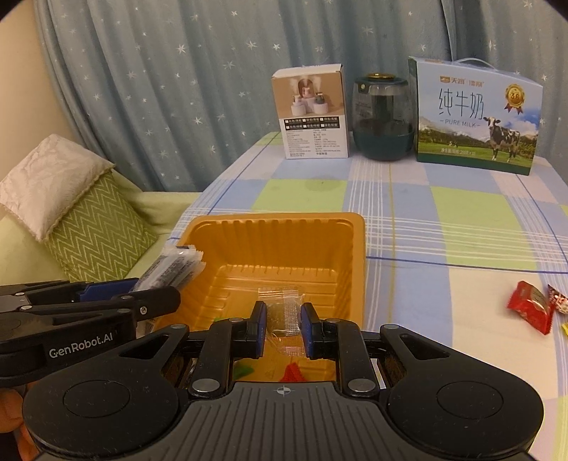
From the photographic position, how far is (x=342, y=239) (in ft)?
0.951

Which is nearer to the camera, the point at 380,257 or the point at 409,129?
the point at 380,257

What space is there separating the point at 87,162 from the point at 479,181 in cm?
120.0

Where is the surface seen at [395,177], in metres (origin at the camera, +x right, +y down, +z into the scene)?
(0.201, -0.123, 0.436)

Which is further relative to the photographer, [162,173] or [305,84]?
[162,173]

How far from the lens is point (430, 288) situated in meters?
0.267

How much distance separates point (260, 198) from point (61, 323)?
1.322 ft

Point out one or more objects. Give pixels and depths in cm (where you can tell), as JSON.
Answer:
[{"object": "small clear-wrapped biscuit", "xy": [282, 314]}, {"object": "orange tray", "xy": [280, 231], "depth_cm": 30.8}]

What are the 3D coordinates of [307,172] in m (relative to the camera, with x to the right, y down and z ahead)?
(0.046, -0.140, 0.498)

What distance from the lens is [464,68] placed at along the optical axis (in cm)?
30.2

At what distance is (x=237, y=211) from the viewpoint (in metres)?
0.446

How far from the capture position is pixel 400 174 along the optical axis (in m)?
0.440

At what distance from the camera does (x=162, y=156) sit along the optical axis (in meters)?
0.983

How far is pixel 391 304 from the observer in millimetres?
266

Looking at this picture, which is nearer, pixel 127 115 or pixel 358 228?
pixel 358 228

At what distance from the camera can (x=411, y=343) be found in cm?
7.9

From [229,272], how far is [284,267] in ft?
0.244

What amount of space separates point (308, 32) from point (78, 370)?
0.753 meters
